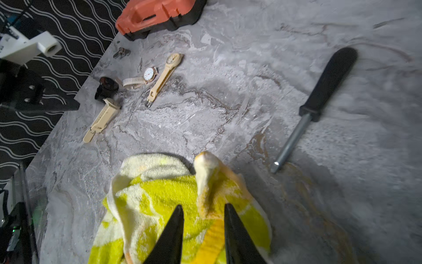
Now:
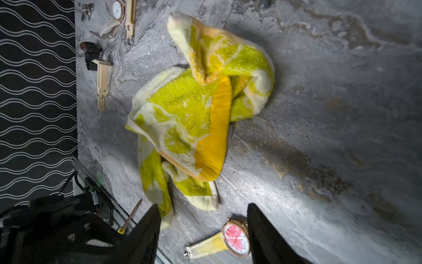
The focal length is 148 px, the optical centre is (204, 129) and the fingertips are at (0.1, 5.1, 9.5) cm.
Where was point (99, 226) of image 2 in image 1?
out of view
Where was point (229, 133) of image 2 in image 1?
out of view
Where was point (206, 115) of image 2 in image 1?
[194, 248]
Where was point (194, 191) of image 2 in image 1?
out of view
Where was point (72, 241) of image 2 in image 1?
out of view
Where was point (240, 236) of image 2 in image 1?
out of view
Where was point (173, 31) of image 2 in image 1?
[200, 166]
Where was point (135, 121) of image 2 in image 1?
[116, 199]
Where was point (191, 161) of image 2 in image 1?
out of view
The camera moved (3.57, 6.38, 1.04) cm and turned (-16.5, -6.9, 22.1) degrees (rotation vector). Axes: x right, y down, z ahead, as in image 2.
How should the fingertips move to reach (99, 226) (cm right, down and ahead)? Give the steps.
Same point in image 1: out of view, so can't triangulate
Depth ≈ 17.0 cm
Right of the camera ≈ -12.1 cm
Down from the camera ≈ 10.4 cm
Offset = (right, down, depth) - fingertips = (-12.1, 10.4, 17.0) - (0.1, 5.1, 9.5) = (-12.2, 5.3, 7.5) cm
Between the fingers? no
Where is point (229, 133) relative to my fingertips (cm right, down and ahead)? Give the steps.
Same point in image 1: out of view, so can't triangulate
Depth ≈ 15.8 cm
Right of the camera = (x - centre x) · depth / focal length = (229 - 204) · 15.8 / 148 = 2.7 cm
Down from the camera = (y - centre y) · depth / focal length = (133 - 129) · 15.8 / 148 = 0.4 cm
Offset = (right, down, depth) - fingertips = (2.7, 0.4, 15.8) - (0.1, 5.1, 9.5) = (2.6, -4.7, 6.3) cm
Between the fingers? no
